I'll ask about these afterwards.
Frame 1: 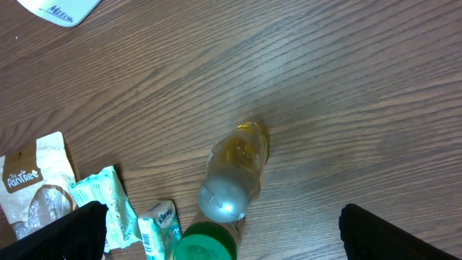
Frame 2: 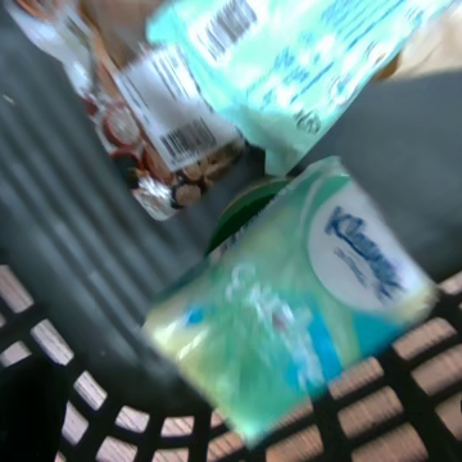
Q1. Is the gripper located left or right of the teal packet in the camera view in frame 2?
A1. left

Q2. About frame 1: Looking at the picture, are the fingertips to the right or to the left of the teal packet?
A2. right

